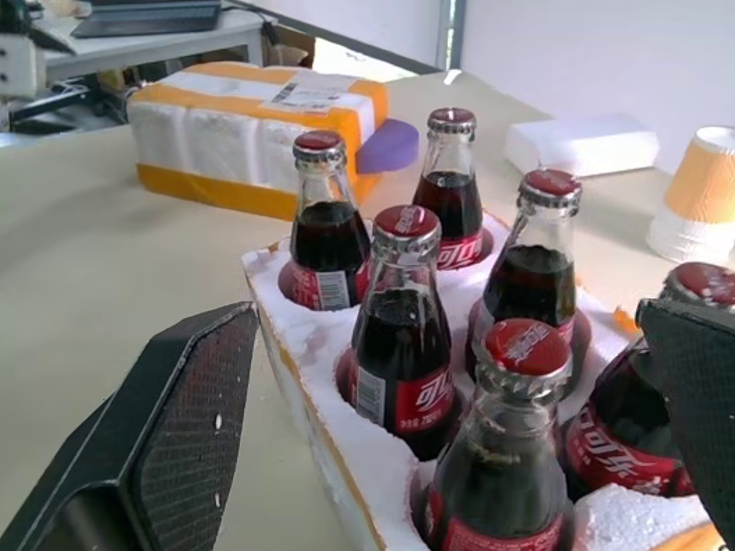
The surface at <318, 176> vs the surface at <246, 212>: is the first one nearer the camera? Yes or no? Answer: Yes
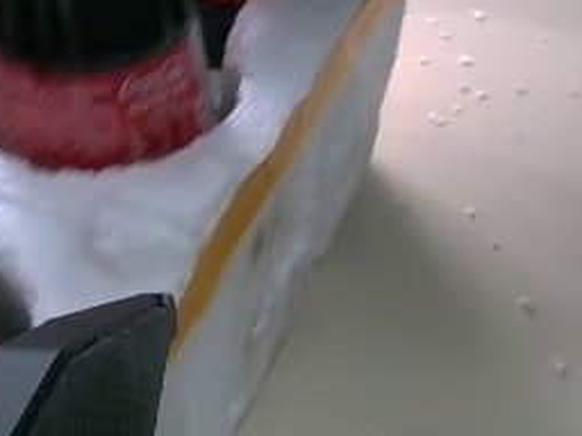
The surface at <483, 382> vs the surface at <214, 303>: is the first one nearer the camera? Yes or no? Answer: No
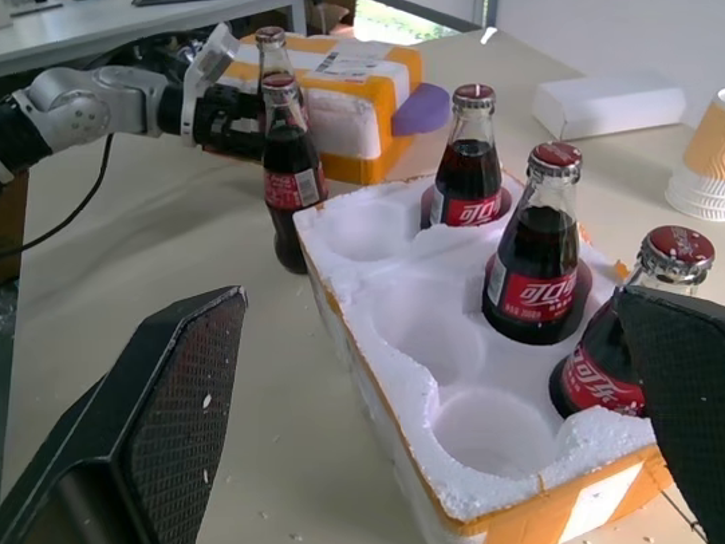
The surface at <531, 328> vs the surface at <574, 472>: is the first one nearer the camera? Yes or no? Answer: No
